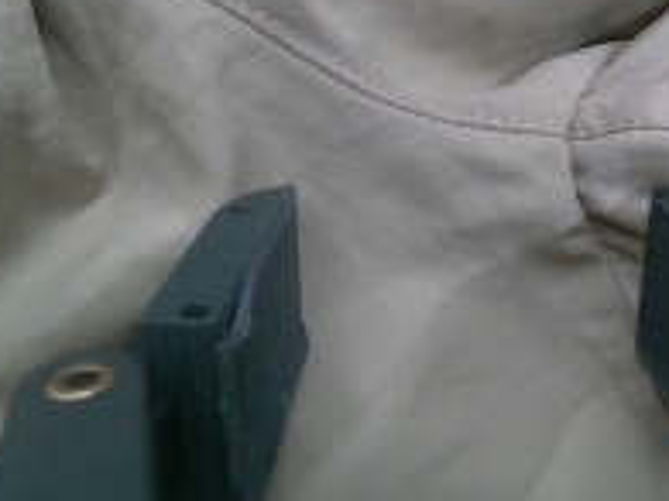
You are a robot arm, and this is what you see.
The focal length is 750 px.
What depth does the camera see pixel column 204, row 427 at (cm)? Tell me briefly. Somewhere near 7.2 centimeters.
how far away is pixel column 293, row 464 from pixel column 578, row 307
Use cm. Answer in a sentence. The distance is about 4.4 centimeters.
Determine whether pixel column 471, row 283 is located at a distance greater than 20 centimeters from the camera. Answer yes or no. No
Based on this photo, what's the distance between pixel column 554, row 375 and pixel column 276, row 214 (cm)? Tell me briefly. ~4.3 centimeters
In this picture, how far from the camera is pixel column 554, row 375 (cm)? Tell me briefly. 9.9 centimeters, roughly.
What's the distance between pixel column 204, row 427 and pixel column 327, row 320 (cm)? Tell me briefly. 3.3 centimeters or so.
